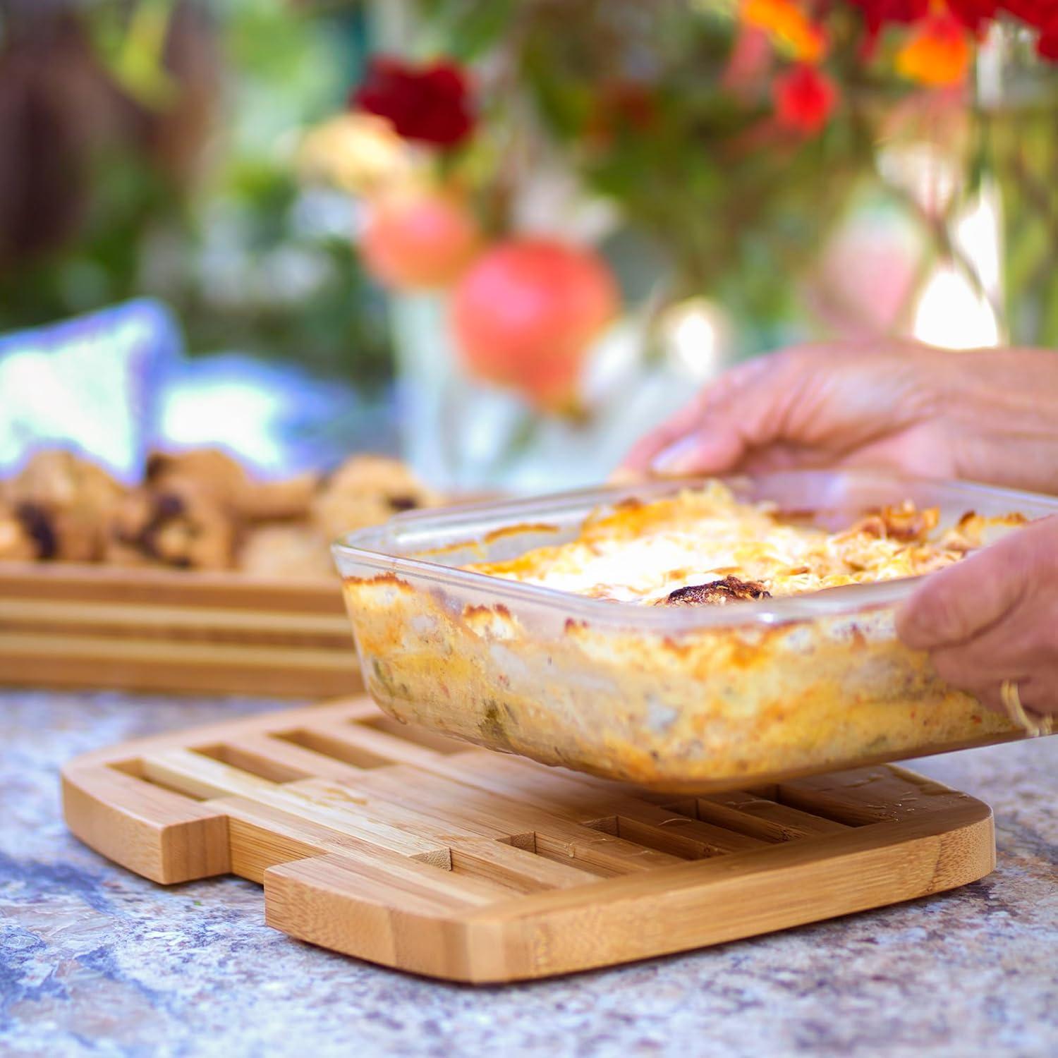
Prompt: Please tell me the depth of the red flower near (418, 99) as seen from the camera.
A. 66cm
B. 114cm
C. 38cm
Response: B

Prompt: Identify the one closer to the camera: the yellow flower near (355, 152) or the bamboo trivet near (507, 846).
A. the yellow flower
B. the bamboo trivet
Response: B

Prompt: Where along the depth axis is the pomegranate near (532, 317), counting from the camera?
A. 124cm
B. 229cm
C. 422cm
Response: A

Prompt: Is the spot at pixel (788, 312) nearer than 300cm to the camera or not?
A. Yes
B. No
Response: A

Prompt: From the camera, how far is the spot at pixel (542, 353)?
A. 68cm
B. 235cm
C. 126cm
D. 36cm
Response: C

